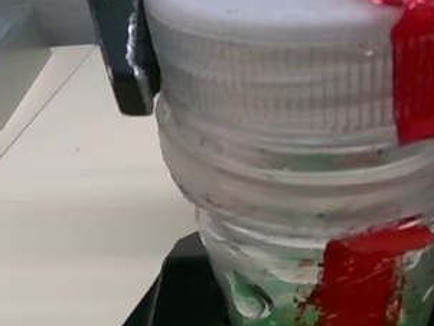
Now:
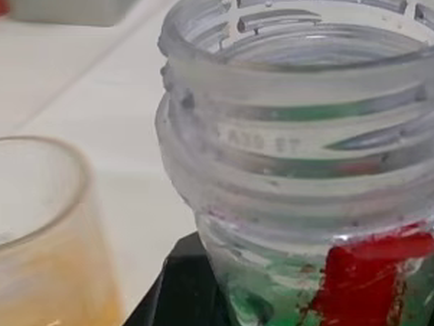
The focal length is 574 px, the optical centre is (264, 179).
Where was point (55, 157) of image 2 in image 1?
out of view
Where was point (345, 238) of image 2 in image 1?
moved
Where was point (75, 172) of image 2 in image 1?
out of view
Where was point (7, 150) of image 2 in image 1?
out of view
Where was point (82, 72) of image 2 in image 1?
out of view
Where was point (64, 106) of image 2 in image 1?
out of view
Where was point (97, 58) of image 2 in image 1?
out of view
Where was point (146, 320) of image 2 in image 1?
on the gripper
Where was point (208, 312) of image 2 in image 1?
on the gripper
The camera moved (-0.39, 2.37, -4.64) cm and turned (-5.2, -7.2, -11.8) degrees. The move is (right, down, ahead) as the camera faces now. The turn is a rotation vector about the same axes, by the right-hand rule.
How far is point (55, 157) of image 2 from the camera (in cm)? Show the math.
Match in image 1: out of view, so can't triangulate
Depth ≈ 22.4 cm
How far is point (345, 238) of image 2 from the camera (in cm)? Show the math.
Match in image 1: it moved, so can't triangulate
Depth ≈ 5.8 cm
